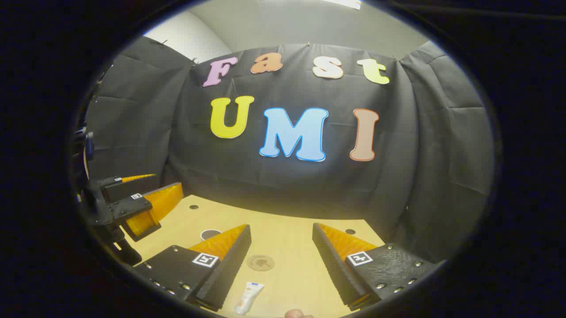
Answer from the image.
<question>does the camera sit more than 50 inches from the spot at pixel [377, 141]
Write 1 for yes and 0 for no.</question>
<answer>0</answer>
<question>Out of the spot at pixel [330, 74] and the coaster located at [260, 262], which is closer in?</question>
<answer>The coaster located at [260, 262].</answer>
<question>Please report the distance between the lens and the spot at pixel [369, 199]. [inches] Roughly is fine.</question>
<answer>About 25 inches.</answer>
